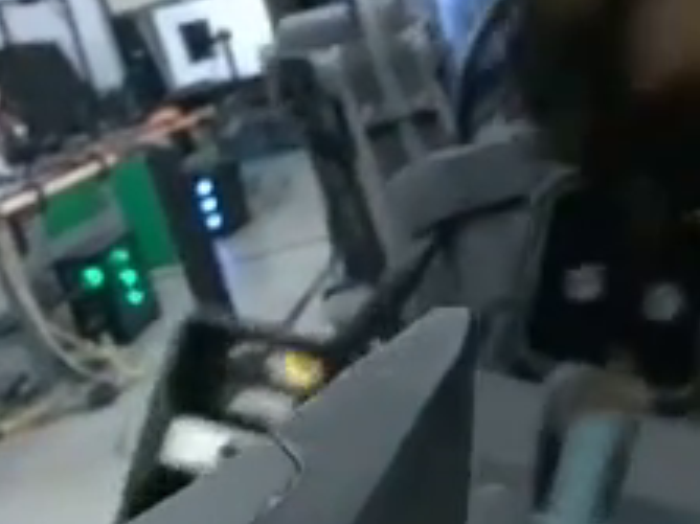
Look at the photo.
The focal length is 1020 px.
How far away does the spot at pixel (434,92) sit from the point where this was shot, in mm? 433 mm
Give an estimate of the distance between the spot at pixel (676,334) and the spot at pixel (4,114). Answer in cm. 524.6 cm
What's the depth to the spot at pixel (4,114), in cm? 514.3 cm
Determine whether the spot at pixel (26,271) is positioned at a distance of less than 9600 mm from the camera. yep
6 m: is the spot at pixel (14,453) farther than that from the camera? nope
